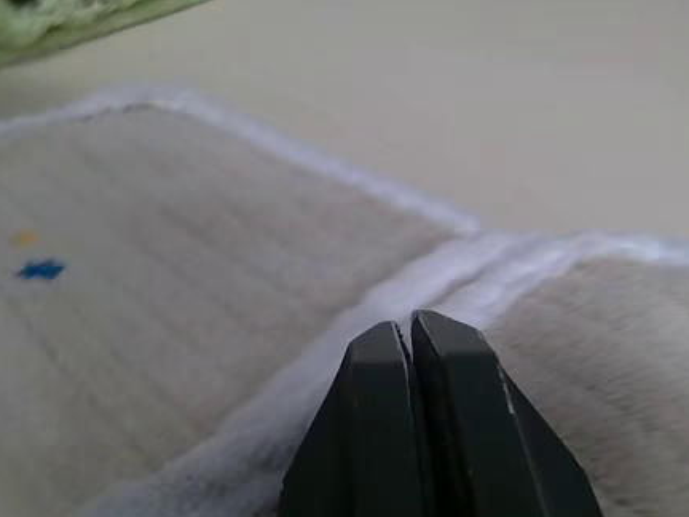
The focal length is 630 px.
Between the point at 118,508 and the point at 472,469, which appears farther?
the point at 118,508

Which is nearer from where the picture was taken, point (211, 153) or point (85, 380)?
point (85, 380)

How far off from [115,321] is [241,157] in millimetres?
86

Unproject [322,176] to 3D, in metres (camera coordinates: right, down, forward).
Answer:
(-0.006, -0.024, 0.193)

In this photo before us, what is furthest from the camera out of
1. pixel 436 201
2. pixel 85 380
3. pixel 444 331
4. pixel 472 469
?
pixel 436 201

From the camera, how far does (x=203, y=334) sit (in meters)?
0.128

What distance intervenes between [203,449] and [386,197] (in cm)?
10.1

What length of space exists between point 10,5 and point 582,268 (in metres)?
0.296

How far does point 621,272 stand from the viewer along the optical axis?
0.125 metres

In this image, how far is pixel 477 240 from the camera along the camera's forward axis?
144 millimetres

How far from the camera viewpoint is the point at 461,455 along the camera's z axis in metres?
0.062

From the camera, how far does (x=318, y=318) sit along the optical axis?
0.420 feet

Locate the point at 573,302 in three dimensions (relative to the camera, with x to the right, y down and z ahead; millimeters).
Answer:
(43, 8, 119)

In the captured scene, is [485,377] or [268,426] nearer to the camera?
[485,377]

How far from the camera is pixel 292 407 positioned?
4.13 inches

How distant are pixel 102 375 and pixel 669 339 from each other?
4.12 inches

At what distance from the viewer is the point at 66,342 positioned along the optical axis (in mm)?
130

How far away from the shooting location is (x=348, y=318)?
0.406ft

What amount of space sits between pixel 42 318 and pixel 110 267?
0.81 inches

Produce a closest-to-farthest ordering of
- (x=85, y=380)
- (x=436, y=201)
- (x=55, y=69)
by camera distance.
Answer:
(x=85, y=380), (x=436, y=201), (x=55, y=69)

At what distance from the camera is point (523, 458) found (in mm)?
62

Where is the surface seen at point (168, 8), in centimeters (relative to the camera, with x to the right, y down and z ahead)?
(-9.8, -13.9, 36.3)

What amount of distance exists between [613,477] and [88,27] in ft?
1.099
